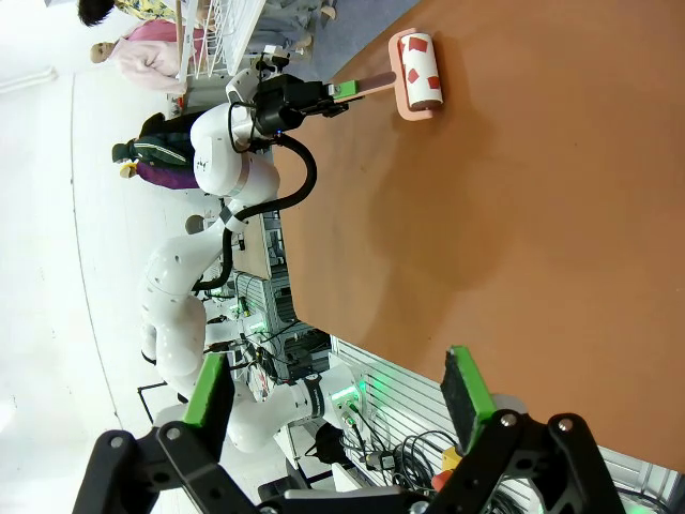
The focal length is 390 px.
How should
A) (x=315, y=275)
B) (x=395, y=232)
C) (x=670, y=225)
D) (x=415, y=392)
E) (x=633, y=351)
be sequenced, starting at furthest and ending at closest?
1. (x=315, y=275)
2. (x=415, y=392)
3. (x=395, y=232)
4. (x=633, y=351)
5. (x=670, y=225)

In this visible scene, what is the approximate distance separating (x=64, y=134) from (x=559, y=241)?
12.784ft

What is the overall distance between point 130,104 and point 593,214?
3853 millimetres

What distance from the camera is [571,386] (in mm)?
370

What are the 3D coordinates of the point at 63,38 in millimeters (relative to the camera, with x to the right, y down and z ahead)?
(-2458, -1991, 2330)

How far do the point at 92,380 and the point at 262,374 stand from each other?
1887 mm

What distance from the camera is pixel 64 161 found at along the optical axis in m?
2.81

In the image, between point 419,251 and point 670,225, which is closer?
point 670,225

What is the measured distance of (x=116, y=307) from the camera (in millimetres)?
3028

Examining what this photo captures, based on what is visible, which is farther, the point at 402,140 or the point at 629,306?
the point at 402,140

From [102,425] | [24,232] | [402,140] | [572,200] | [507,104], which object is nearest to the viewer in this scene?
[572,200]

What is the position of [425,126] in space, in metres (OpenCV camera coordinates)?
(0.121, -0.202, 0.538)

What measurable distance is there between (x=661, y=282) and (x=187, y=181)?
304.4 centimetres

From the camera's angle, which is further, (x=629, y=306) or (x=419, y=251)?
(x=419, y=251)

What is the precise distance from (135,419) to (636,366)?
3759 mm

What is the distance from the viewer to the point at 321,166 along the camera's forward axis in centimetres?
88.8

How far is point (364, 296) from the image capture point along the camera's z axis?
799mm

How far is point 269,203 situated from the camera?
64.4 centimetres

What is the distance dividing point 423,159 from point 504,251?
0.640ft

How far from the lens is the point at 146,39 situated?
78.63 inches

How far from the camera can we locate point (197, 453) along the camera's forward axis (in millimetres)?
88

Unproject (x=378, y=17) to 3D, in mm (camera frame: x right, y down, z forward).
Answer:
(189, -1327, 1788)

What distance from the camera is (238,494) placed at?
77 millimetres
